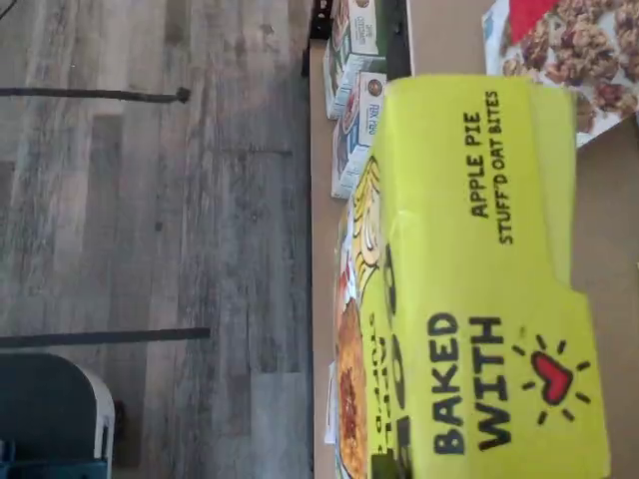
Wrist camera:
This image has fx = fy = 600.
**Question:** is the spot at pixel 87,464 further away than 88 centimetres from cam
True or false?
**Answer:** False.

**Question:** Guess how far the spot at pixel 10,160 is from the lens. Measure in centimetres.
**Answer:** The depth is 110.5 centimetres.

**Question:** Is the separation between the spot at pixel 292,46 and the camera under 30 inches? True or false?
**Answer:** False.

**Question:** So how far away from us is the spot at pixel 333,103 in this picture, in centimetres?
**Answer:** About 105.7 centimetres from the camera.

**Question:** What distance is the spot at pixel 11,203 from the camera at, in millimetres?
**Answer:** 1078 millimetres from the camera.

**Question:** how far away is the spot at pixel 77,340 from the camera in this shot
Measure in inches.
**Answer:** 40.0 inches from the camera.

